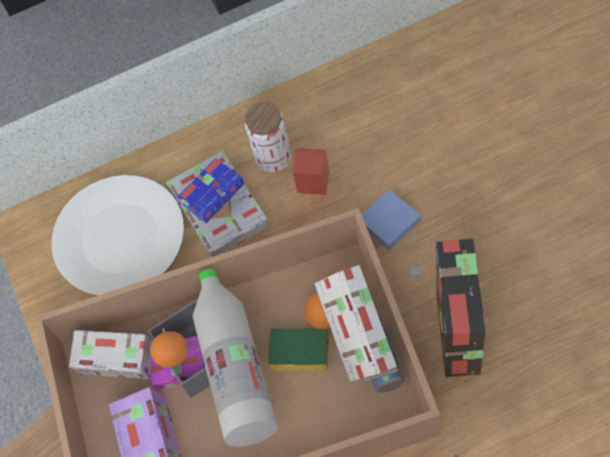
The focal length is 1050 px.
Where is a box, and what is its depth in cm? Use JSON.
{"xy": [111, 354], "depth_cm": 180.8}
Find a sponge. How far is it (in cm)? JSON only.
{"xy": [298, 349], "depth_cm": 183.7}
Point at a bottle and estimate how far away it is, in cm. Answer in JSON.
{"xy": [233, 365], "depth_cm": 169.7}
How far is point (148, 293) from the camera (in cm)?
186.8
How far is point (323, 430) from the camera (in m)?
1.805
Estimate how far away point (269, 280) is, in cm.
194.5
